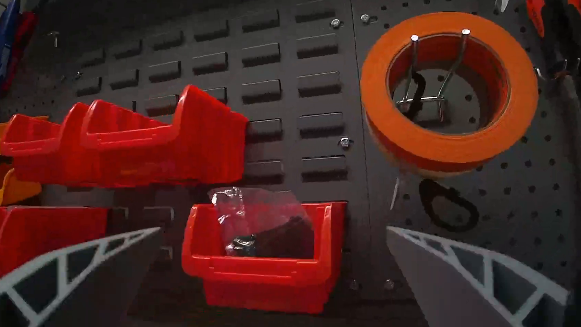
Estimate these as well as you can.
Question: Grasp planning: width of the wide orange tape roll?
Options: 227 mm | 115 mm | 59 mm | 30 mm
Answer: 115 mm

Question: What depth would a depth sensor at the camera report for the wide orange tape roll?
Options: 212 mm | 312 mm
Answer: 212 mm

